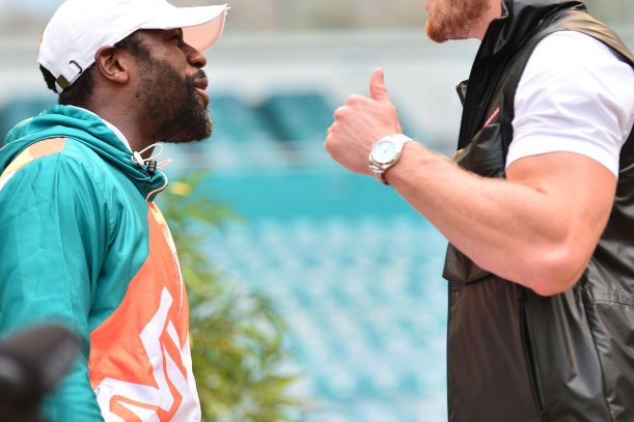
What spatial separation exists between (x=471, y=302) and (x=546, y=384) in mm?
191

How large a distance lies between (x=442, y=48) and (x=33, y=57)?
181 inches

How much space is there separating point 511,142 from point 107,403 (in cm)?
68

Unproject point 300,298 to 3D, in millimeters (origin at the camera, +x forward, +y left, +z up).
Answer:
(9869, 141, -736)

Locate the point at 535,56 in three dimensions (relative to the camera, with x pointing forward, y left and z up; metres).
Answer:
(1.63, -0.31, 0.22)

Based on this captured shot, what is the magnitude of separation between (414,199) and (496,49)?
281 mm

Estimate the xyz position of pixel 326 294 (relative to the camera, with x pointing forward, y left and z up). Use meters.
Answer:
(9.89, -0.08, -0.71)

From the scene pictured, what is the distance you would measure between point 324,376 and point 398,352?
2.14 ft

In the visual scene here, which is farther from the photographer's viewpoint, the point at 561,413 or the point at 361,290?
the point at 361,290

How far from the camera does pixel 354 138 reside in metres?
1.70

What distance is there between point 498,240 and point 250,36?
12.0 metres

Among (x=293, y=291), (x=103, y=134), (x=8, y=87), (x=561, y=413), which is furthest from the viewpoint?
(x=8, y=87)

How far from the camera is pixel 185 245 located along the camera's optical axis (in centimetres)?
408

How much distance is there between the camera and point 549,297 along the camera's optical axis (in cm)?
159

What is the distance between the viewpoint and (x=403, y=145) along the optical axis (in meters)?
1.64

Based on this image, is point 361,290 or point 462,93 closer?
point 462,93

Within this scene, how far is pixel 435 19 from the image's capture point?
1.86m

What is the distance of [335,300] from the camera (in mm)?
9851

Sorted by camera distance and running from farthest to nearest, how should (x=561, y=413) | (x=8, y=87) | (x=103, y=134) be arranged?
(x=8, y=87) > (x=103, y=134) > (x=561, y=413)

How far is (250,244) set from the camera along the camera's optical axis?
10312 mm

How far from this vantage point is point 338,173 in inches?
428

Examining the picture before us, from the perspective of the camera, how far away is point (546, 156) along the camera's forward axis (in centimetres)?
154

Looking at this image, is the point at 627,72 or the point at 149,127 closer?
the point at 627,72
